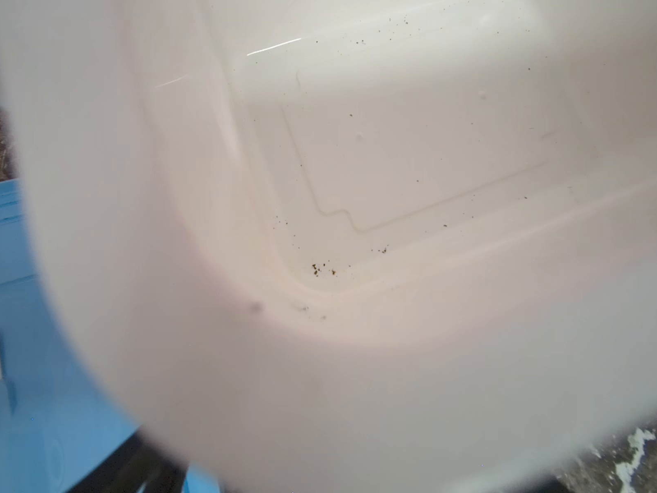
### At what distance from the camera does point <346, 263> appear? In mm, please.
204 mm

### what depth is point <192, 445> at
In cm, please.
9.0 cm

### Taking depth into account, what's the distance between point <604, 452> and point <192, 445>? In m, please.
0.267 m

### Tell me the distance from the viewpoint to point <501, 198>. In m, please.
0.223 m

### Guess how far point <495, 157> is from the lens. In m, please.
0.228 m

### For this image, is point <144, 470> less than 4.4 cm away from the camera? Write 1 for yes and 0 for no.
0

